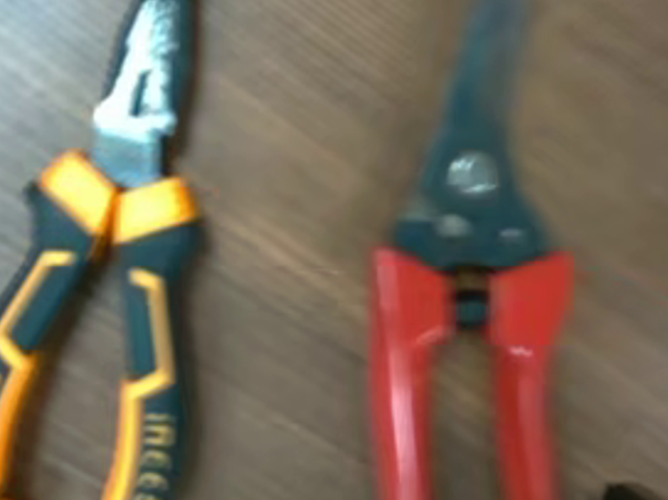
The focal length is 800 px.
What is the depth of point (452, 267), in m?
0.201
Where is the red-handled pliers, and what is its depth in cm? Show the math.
Location: (469, 269)
Opposite edges: (373, 284), (570, 284)
Size in pixels = 570 − 373 = 197 px
True size ≈ 4.9 cm
Depth = focal length × true size ÷ size in pixels = 800 × 4.9 ÷ 197 = 19.9 cm
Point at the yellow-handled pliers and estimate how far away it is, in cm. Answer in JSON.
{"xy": [107, 200], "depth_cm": 18.6}
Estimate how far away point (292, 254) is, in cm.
20.9
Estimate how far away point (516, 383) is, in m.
0.197
